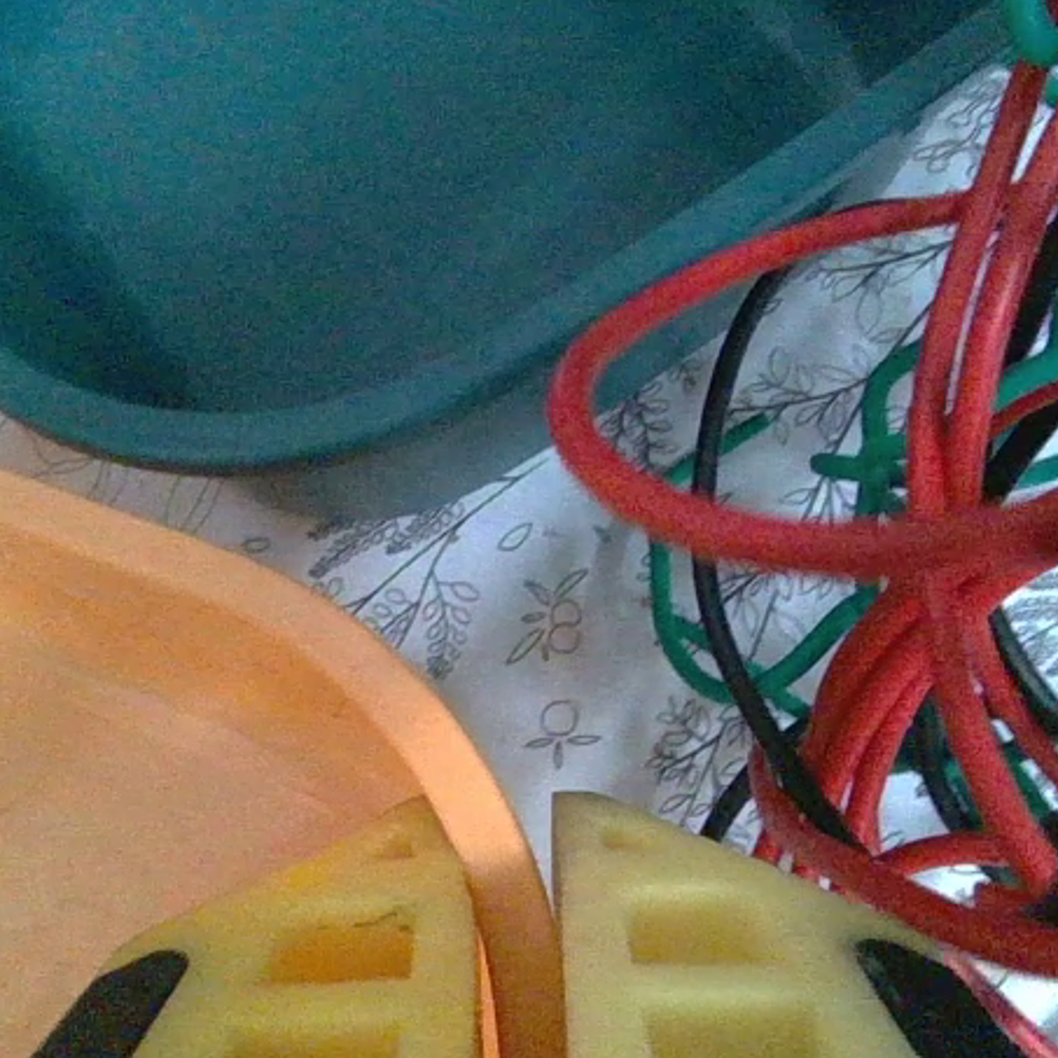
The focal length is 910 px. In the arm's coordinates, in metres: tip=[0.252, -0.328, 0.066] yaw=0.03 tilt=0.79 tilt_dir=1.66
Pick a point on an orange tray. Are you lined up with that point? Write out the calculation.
Orange tray: pixel (45, 720)
Where the gripper would land if it went straight down: (539, 840)
Error right in the picture ≈ -0.071 m
Error up in the picture ≈ 0.017 m
Picture right, in the arm's axes = (cos(yaw), sin(yaw)) = (cos(0.03), sin(0.03)) = (1.000, 0.030)
Picture up, in the arm's axes = (-sin(yaw), cos(yaw)) = (-0.030, 1.000)
Move = error right × picture right + error up × picture up = -0.071 × (1.000, 0.030) + 0.017 × (-0.030, 1.000) = (-0.072, 0.015) m
Target = tip + move = (0.252, -0.328) + (-0.072, 0.015) = (0.180, -0.313) m
Length of the move = √((-0.072)² + 0.015²) = 0.074 m
Lined up (within 0.02 m)? 0.074 ≥ 0.02, so no
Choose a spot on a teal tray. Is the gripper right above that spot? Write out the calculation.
Teal tray: pixel (223, 209)
Where the gripper would land if it went straight down: (539, 840)
Error right in the picture ≈ -0.057 m
Error up in the picture ≈ 0.114 m
Picture right, in the arm's axes = (cos(yaw), sin(yaw)) = (cos(0.03), sin(0.03)) = (1.000, 0.030)
Picture up, in the arm's axes = (-sin(yaw), cos(yaw)) = (-0.030, 1.000)
Move = error right × picture right + error up × picture up = -0.057 × (1.000, 0.030) + 0.114 × (-0.030, 1.000) = (-0.060, 0.112) m
Target = tip + move = (0.252, -0.328) + (-0.060, 0.112) = (0.192, -0.216) m
Length of the move = √((-0.060)² + 0.112²) = 0.127 m
Lined up (within 0.02 m)? 0.127 ≥ 0.02, so no
